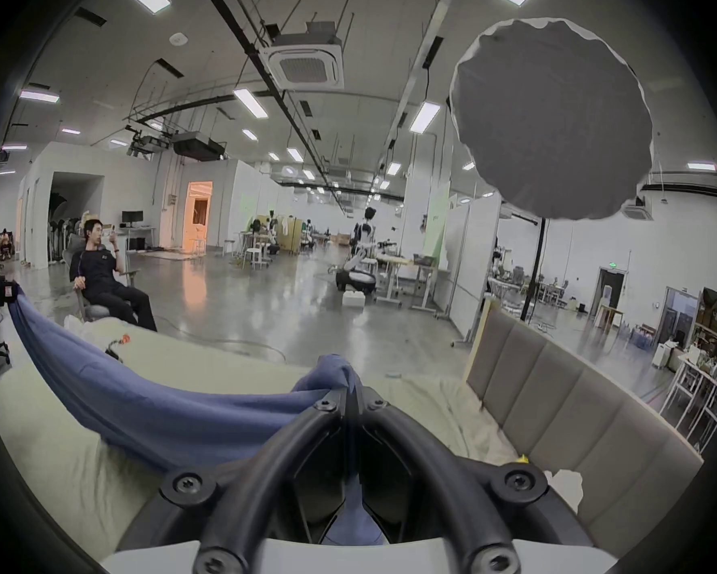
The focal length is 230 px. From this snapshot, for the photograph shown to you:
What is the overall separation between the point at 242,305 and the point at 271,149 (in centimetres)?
607.3

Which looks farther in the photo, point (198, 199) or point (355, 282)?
point (198, 199)

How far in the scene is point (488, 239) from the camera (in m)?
2.218

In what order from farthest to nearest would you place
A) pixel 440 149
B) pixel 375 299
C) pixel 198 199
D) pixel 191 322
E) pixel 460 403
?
pixel 198 199 → pixel 440 149 → pixel 375 299 → pixel 191 322 → pixel 460 403

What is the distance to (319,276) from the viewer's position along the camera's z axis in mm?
4859

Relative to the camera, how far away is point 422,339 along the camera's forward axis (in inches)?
99.04

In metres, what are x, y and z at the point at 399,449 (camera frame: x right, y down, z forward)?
(0.013, 0.052, 0.061)

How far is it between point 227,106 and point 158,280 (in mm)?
5011

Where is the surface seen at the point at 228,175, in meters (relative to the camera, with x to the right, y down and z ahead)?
(-3.786, -3.262, 5.527)

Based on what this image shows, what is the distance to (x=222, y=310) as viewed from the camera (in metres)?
2.474

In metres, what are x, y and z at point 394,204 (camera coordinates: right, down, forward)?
(1.092, -2.518, 6.681)

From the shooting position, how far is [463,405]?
71.4 cm

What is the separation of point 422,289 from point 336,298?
1.980 m

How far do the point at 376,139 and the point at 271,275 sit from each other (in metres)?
5.295

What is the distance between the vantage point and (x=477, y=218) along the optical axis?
2569mm

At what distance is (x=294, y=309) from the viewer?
2.883 meters

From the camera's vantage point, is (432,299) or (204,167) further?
(204,167)

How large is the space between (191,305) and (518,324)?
315.5cm

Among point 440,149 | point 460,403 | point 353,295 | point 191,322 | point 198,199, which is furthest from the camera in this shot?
point 198,199

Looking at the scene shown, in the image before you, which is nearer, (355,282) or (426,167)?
(355,282)

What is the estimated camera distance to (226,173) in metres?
5.507

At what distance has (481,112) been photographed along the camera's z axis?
1.943 feet

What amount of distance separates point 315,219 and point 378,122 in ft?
11.680
